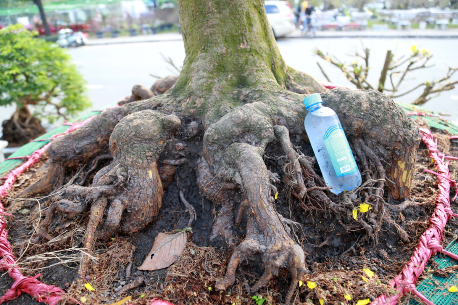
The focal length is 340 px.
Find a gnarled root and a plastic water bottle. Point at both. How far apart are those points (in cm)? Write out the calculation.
Gnarled root: at (121, 181), depth ≈ 64.9 cm
Plastic water bottle: at (330, 146), depth ≈ 65.5 cm
Difference in the image plane ≈ 40.2 cm
Depth difference = 65.5 - 64.9 = 0.6 cm
Straight-line distance = √(difference in the image plane² + depth difference²) = √(40.2² + 0.6²) = 40.2 cm
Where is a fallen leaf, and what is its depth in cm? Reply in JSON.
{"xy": [165, 251], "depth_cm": 61.4}
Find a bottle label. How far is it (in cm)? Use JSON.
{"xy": [339, 151], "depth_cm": 64.7}
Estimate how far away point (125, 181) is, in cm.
65.9
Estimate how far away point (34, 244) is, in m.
0.64
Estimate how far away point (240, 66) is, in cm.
78.5
